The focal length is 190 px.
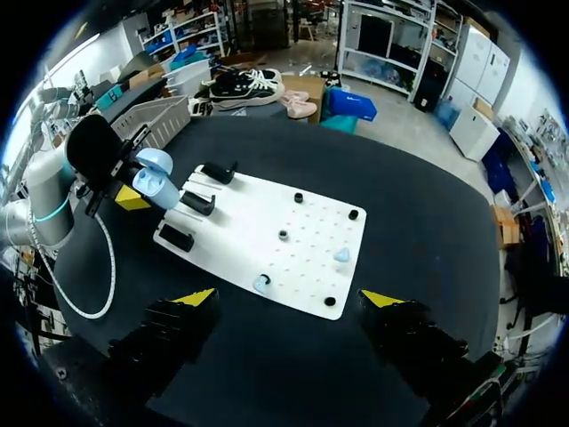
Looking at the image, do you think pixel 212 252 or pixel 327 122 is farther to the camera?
pixel 327 122

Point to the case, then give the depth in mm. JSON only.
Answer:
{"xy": [157, 177], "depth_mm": 118}

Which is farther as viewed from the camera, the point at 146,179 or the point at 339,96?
the point at 339,96

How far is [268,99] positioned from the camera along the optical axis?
60.8 cm

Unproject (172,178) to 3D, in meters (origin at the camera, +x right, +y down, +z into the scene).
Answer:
(-0.230, -0.089, 0.313)

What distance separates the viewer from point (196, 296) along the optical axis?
0.09 meters

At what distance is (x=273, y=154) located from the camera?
0.32 m

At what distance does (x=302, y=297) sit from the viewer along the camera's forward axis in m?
0.21

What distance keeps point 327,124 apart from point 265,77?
0.57 meters

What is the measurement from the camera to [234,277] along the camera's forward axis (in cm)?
22.0

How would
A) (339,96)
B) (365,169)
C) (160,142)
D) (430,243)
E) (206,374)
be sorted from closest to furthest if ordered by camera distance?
(206,374) < (430,243) < (365,169) < (160,142) < (339,96)

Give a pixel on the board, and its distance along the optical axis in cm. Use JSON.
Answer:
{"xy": [230, 268], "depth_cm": 22.6}

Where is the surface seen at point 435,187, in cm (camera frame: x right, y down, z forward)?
(29.7, -7.3, 29.0)

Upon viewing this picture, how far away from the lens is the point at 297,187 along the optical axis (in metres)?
0.29

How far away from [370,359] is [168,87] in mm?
2001

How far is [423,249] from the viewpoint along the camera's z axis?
235 mm

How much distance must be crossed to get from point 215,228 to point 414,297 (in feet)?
0.98

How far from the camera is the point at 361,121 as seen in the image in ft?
5.23

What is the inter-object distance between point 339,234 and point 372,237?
0.174ft
